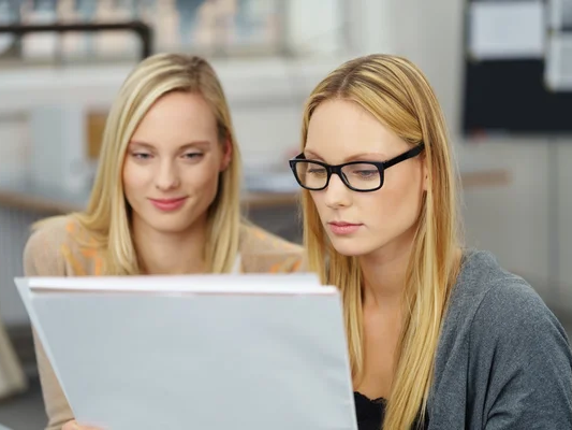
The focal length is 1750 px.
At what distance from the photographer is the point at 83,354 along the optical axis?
6.86 ft

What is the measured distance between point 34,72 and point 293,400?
19.1ft

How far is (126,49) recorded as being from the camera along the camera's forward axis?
326 inches

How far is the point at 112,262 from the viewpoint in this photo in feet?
10.8

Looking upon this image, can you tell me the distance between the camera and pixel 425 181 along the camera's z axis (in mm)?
2510

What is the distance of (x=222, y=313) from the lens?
6.36 ft

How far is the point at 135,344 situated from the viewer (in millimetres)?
2032

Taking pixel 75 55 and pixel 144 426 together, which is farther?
pixel 75 55

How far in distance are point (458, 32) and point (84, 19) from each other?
7.04 feet

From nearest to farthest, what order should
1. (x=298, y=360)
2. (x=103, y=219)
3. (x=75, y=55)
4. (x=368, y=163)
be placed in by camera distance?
(x=298, y=360), (x=368, y=163), (x=103, y=219), (x=75, y=55)

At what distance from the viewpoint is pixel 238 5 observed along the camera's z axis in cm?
884

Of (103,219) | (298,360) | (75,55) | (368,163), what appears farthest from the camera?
(75,55)

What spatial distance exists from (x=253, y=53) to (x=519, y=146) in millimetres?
1445

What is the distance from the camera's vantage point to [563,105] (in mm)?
8180

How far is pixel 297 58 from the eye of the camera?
29.3 ft

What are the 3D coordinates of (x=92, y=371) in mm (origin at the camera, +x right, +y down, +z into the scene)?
(-233, 189, 2115)

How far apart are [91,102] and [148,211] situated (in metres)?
4.53

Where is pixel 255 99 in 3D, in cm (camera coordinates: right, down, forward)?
(-14, -55, 837)

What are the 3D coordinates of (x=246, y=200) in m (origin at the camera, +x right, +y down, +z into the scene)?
(-0.13, -0.05, 5.73)

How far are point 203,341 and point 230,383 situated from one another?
0.08 meters

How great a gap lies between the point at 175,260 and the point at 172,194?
246 millimetres

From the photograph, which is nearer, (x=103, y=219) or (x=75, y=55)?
(x=103, y=219)

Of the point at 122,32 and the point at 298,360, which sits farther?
the point at 122,32
